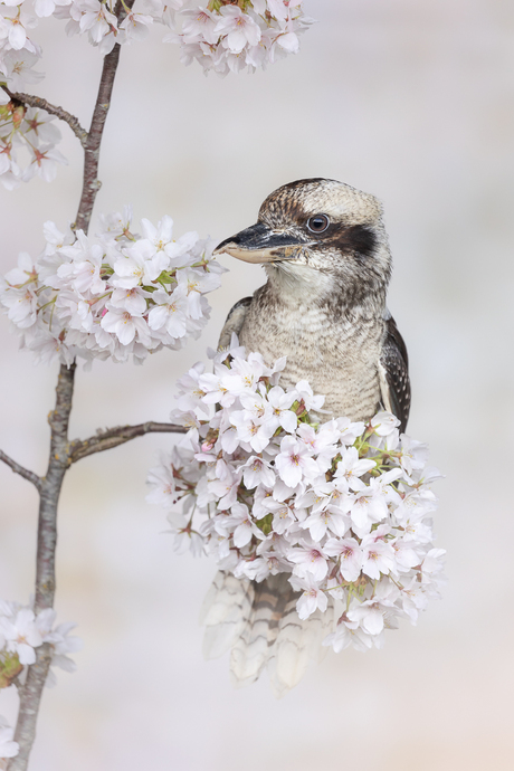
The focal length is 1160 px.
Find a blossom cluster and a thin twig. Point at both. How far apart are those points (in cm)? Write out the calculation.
Blossom cluster: pixel (302, 496), depth ≈ 74.3 cm
Thin twig: pixel (63, 430), depth ≈ 80.6 cm
Gap in the image plane ≈ 16.9 cm
Depth gap = 80.6 - 74.3 = 6.3 cm
Straight-line distance = sqrt(gap in the image plane^2 + depth gap^2) = sqrt(16.9^2 + 6.3^2) = 18.0 cm
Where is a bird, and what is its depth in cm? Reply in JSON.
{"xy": [319, 352], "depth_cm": 83.2}
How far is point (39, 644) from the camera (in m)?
0.798
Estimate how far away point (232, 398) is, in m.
0.746
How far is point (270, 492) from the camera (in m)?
0.770
